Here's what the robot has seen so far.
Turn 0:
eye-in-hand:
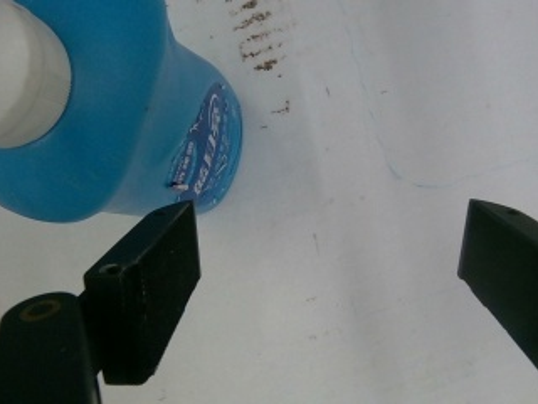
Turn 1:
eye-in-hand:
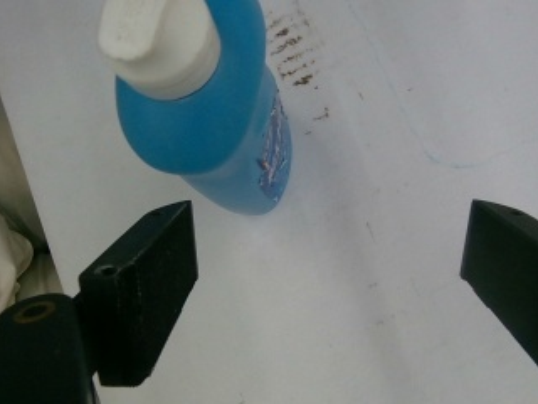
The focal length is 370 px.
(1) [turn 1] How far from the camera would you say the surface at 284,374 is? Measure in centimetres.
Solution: ~26.4 centimeters
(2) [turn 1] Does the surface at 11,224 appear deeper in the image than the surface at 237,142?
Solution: yes
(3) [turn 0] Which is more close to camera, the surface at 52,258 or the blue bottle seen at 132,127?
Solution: the blue bottle seen at 132,127
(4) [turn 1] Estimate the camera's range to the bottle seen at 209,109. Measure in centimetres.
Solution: ~11.9 centimeters
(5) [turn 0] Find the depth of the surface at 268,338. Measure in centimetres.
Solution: ~25.9 centimeters
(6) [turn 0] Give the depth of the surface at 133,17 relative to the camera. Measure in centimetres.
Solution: ~10.2 centimeters
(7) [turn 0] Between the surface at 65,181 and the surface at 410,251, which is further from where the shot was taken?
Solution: the surface at 410,251
